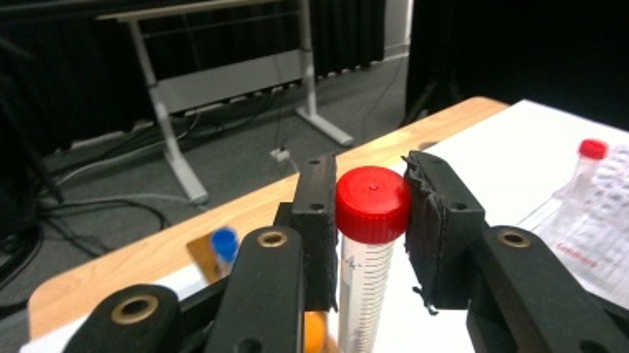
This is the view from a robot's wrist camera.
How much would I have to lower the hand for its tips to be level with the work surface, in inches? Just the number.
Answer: 8.5
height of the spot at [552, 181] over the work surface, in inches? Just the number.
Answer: 0.0
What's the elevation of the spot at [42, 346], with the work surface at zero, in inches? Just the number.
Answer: 0.6
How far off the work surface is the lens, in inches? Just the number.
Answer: 11.1
